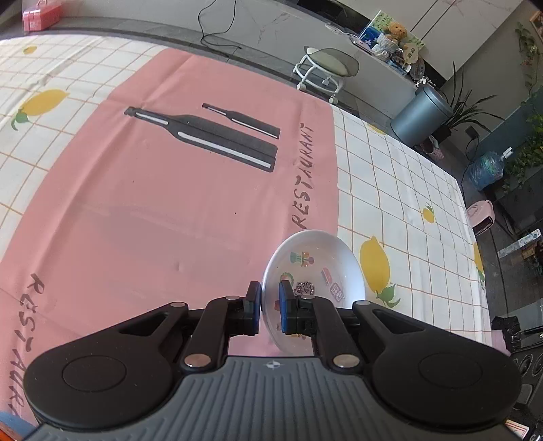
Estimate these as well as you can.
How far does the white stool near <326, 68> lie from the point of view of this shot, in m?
around 1.097 m
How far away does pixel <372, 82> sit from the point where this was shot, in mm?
around 1330 mm
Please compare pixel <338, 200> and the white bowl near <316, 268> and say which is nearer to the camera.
the white bowl near <316, 268>
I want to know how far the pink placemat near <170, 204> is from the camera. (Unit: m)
around 0.205 m
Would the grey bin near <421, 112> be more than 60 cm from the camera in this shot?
yes
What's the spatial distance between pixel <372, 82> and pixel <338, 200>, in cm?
around 147.5 cm
